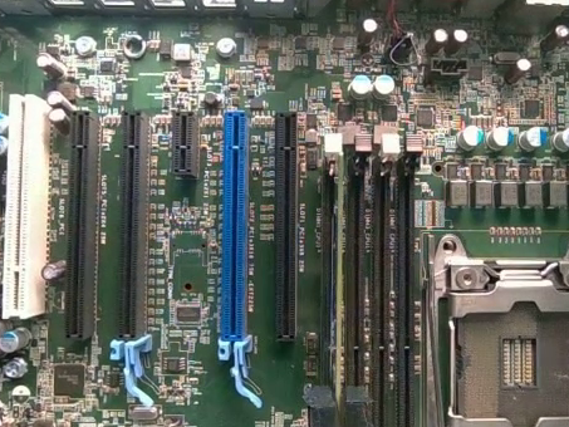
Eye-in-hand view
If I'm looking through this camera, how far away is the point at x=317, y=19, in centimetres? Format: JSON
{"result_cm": 20.9}
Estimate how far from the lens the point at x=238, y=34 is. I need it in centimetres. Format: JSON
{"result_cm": 21.0}
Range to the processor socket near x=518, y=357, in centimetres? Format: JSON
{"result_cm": 19.7}
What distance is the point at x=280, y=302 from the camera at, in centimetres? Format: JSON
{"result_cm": 19.9}
